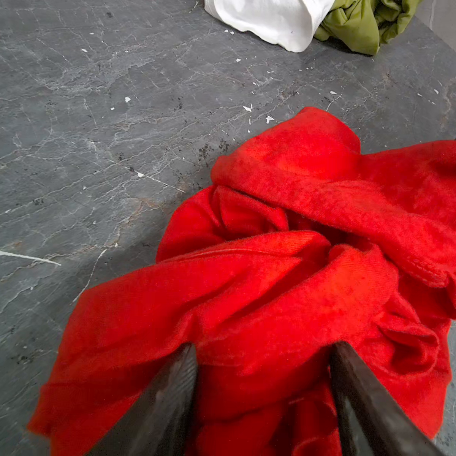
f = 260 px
Question: Seen from my wrist camera, is the white cloth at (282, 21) above or below my line, and how far? Measure in centimetres. A rough figure will do. Just the number. Use signs: + is up.
Answer: +15

Question: Question for the scene: gripper goes 18cm ahead in its facing direction — is the white cloth still beyond it?
Answer: yes

Question: left or right of the jaws: the white cloth
Answer: right

